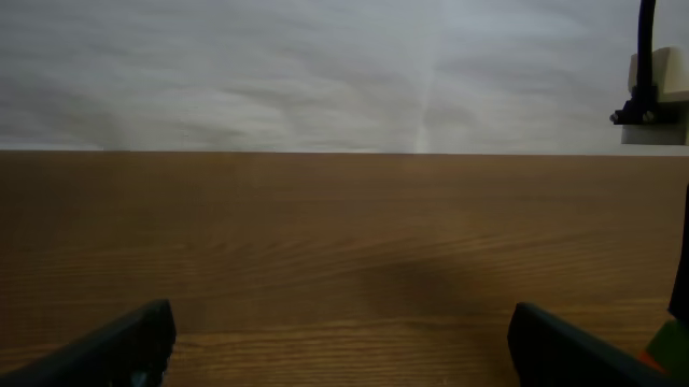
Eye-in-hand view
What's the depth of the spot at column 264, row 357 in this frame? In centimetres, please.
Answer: 27.7 centimetres
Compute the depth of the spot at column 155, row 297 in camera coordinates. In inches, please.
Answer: 12.7 inches
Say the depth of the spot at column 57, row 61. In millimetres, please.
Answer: 528 millimetres
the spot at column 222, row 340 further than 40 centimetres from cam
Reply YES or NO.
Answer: NO
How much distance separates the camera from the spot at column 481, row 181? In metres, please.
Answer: 0.592 metres
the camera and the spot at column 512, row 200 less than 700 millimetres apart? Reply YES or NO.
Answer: YES
